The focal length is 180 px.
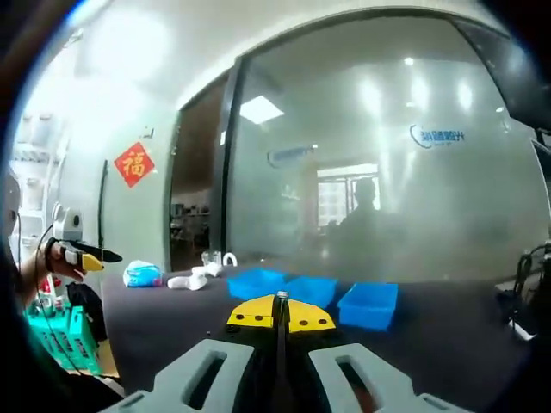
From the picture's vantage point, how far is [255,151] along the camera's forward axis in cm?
90.1

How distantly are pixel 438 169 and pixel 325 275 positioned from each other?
593mm

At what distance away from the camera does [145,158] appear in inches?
51.40

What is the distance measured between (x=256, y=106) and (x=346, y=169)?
2.195 ft

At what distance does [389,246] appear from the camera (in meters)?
0.55

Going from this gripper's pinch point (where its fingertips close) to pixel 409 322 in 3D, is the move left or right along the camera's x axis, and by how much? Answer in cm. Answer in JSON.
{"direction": "right", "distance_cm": 25.1}

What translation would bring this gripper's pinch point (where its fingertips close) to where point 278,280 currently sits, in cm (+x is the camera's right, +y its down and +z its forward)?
(-3.3, 15.2, 40.0)

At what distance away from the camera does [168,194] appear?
151.4cm

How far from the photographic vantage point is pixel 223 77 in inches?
46.37

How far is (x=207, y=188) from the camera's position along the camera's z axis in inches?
48.23

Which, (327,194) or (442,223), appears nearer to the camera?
(442,223)

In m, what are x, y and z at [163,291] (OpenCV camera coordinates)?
(-0.374, 0.242, 0.427)

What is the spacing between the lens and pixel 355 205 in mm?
626

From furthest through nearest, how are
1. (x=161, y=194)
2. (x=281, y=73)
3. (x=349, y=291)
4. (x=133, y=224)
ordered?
(x=161, y=194) → (x=133, y=224) → (x=281, y=73) → (x=349, y=291)

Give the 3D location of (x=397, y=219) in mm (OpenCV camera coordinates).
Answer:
(382, 27, 542)

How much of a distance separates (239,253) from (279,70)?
43.08 inches

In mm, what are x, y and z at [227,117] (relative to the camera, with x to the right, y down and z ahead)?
(-360, -589, 988)

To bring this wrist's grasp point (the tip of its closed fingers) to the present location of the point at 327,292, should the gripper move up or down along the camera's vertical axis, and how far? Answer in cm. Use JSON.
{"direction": "down", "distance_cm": 14.4}

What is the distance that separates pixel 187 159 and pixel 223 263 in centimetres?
104.0

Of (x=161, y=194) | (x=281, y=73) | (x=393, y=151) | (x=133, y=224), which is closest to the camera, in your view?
(x=393, y=151)

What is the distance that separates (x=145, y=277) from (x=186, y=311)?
9.23 inches

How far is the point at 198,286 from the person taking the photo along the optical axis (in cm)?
49.3

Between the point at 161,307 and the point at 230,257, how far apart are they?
1.885 ft

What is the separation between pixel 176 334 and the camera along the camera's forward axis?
24.2cm

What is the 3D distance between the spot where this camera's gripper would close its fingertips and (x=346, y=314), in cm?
26.8

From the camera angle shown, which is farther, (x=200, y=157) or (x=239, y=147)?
(x=200, y=157)

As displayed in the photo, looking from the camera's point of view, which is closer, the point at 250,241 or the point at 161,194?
the point at 250,241
